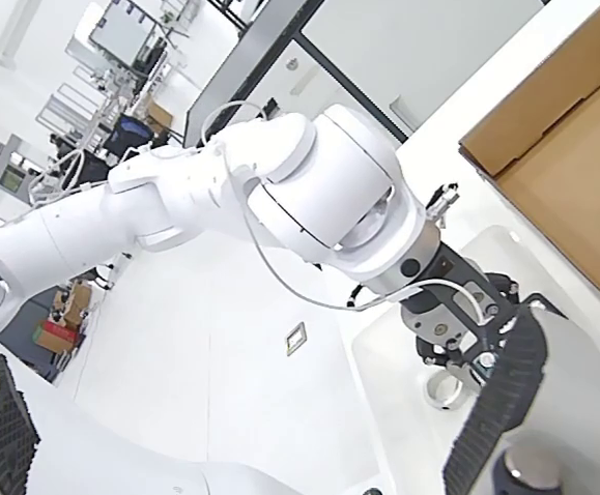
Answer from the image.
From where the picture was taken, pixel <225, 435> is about 93.0 inches away.
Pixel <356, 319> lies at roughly 29.0 inches from the camera.
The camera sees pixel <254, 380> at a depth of 96.4 inches.
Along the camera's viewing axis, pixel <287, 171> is 14.0 inches out.
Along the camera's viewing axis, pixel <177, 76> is 171.8 inches out.
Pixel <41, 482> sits 15.1 inches from the camera.
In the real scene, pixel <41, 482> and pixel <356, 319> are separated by 18.5 inches, point to point.
